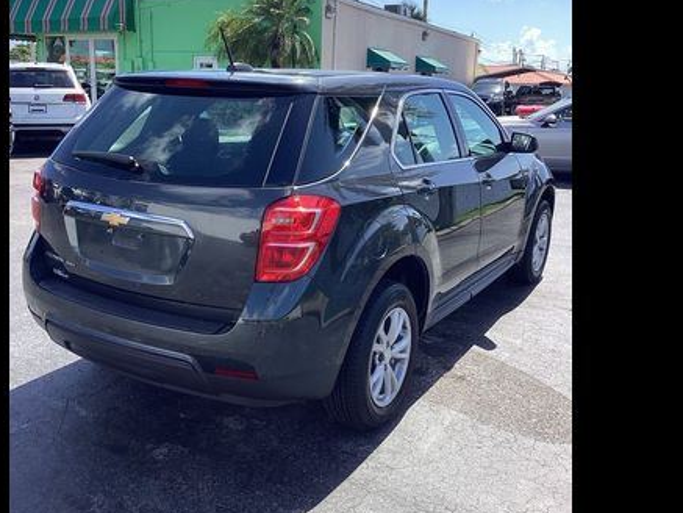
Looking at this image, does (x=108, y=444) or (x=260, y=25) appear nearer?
(x=108, y=444)

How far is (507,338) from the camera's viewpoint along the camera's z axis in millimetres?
4469

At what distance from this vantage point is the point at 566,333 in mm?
4545

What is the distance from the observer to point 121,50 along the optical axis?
80.0 ft

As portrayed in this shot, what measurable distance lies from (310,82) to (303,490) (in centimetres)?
171

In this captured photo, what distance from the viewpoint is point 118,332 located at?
107 inches

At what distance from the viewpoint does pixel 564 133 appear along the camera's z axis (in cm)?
1133

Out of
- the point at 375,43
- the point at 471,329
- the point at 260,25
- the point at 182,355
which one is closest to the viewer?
the point at 182,355

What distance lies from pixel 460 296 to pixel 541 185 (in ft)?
5.76

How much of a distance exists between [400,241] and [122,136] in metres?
1.37

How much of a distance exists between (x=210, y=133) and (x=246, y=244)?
61 centimetres

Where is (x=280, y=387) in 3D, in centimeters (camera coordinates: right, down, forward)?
(-24, 51, 264)

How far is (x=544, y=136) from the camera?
11450 millimetres

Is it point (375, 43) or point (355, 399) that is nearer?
point (355, 399)

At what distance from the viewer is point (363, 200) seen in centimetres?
285

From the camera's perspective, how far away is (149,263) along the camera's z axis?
269cm

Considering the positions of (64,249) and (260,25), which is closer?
(64,249)

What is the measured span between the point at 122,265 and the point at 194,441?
0.89 meters

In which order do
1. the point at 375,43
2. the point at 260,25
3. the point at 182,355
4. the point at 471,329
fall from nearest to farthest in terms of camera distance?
the point at 182,355 → the point at 471,329 → the point at 260,25 → the point at 375,43

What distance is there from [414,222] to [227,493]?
147 centimetres

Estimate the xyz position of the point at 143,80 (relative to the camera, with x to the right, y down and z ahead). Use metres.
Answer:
(-0.96, -0.85, 3.13)

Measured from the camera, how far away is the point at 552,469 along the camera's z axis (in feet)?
9.87

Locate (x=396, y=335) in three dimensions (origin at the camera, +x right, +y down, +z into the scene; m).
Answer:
(0.26, 0.38, 3.26)
